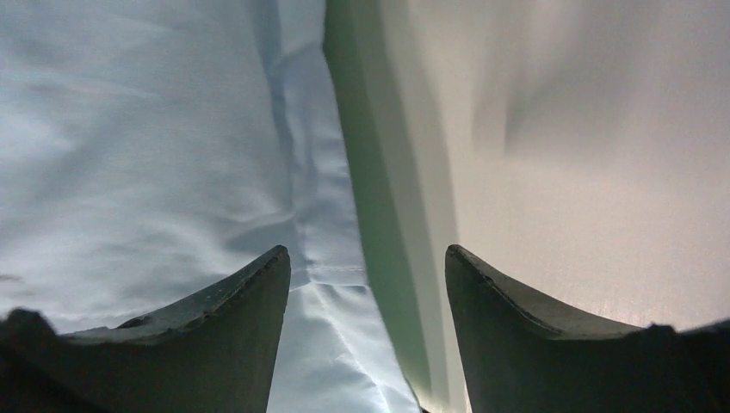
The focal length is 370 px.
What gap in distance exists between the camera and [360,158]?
0.220 metres

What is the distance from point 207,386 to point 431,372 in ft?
0.655

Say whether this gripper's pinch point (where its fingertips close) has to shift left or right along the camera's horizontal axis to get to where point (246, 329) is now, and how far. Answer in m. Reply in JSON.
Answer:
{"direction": "left", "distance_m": 0.031}

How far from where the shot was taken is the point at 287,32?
0.569 ft

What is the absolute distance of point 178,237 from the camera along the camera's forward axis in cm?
20.2

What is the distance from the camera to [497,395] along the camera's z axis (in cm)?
8.9

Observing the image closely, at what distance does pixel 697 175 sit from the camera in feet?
0.390

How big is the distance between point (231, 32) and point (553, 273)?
0.600 ft

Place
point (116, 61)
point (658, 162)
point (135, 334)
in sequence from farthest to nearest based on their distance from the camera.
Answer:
point (116, 61) > point (658, 162) > point (135, 334)

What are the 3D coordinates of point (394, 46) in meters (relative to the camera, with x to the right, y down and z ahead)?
(0.013, -0.080, 0.183)

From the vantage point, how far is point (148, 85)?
0.584ft

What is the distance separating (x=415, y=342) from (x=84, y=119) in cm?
22.6

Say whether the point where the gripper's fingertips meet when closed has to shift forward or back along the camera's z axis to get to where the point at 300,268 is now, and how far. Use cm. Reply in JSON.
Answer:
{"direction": "forward", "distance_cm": 5.8}

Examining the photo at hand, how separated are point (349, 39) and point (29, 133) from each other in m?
0.164

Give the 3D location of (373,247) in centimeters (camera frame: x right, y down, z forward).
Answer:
(0.3, 2.6, 23.7)

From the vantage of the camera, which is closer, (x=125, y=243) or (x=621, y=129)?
(x=621, y=129)

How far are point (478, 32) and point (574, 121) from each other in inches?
2.11

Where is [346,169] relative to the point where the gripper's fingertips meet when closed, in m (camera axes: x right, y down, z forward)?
(-0.010, -0.037, 0.039)

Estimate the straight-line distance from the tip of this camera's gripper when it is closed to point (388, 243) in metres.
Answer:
0.080

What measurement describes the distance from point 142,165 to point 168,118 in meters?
0.029

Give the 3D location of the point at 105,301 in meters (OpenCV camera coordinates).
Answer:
(-0.150, 0.054, 0.209)

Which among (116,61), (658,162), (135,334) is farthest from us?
(116,61)

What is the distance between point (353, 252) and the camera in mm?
201

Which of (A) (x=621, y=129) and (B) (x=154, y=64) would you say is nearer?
(A) (x=621, y=129)

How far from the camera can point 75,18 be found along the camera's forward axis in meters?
0.163

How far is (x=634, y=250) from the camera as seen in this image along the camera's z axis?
0.451 feet

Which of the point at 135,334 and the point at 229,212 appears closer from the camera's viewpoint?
the point at 135,334
